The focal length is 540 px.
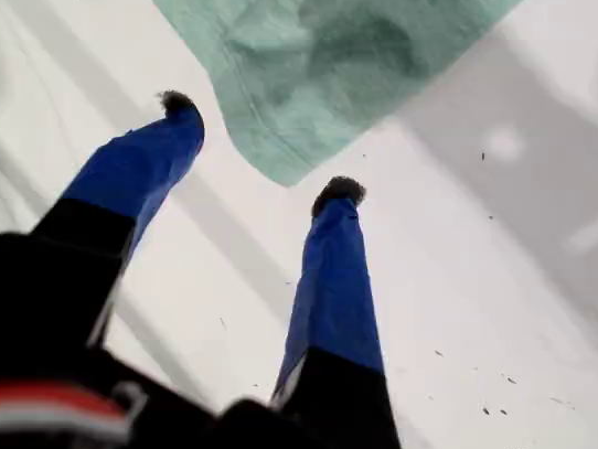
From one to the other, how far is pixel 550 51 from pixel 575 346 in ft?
0.416

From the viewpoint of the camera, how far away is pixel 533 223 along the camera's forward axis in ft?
0.722

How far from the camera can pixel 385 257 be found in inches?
10.69

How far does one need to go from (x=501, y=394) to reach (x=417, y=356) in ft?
0.147

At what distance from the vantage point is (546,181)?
20.9 centimetres

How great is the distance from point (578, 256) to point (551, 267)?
1.3cm

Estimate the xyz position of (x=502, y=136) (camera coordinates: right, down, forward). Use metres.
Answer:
(0.080, -0.035, 0.211)

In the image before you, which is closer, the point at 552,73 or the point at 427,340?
the point at 552,73

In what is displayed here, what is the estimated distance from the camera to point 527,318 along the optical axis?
0.791 feet

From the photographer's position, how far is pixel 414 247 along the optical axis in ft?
0.848

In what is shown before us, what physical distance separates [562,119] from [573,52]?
0.024 metres

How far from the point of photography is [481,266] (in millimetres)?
243

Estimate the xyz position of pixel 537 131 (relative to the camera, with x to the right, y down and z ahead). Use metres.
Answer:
(0.090, -0.035, 0.202)

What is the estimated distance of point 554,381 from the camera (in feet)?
0.808

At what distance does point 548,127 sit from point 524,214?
0.125ft

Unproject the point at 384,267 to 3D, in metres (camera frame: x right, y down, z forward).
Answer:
(0.044, 0.022, 0.275)

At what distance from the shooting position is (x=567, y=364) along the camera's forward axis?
0.783 ft

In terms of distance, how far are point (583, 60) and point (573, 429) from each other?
0.171 meters

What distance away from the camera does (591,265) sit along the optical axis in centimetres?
21.3
